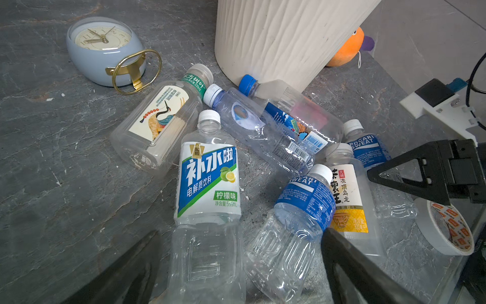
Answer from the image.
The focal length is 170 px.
<question>Before I go further, how long is the blue-labelled bottle at (250,125) in centimetres?</question>
<answer>17.8</answer>
<question>Any idea how far the pale blue-grey round alarm clock at (102,40) is from the blue-labelled bottle at (250,125) in centimetres?</question>
<answer>22.3</answer>
<question>What would you say the width of the blue-labelled bottle at (250,125) is in centimetres?</question>
<answer>5.2</answer>
<question>Need depth of the blue-labelled bottle at (250,125) from the camera. [centimetres]</question>
<answer>23.2</answer>
